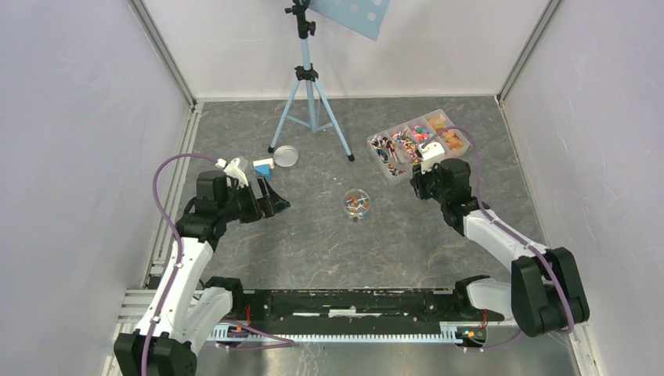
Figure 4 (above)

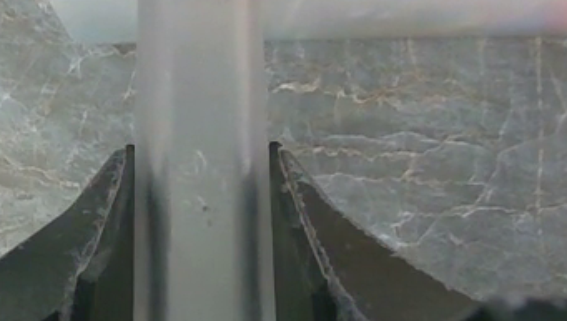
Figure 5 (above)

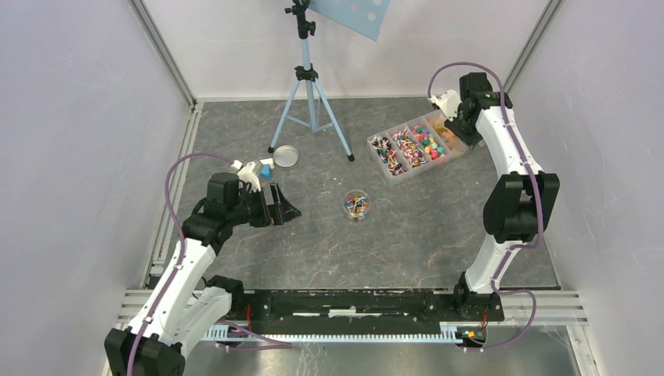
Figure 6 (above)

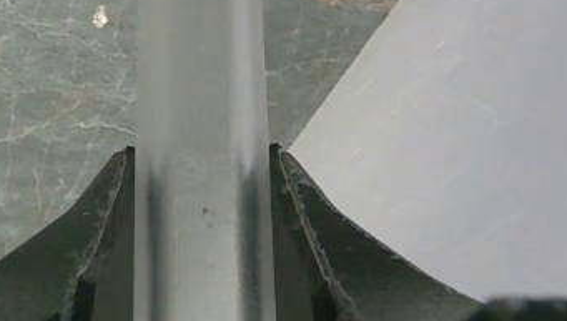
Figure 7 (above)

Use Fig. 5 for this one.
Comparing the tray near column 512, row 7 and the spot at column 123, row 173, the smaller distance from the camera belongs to the spot at column 123, row 173.
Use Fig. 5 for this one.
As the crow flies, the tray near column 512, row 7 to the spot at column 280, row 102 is 8 centimeters.
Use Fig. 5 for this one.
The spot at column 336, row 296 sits 8 centimeters from the camera.
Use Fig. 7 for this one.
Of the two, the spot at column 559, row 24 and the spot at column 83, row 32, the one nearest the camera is the spot at column 83, row 32.
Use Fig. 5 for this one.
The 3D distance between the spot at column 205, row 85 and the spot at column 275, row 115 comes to 12 centimeters.
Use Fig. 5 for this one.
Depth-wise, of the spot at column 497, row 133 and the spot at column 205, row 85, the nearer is the spot at column 205, row 85.
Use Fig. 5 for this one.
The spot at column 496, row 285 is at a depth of 25 centimeters.
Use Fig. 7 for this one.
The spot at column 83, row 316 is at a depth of 7 centimeters.
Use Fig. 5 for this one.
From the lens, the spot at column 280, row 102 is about 25 centimeters away.
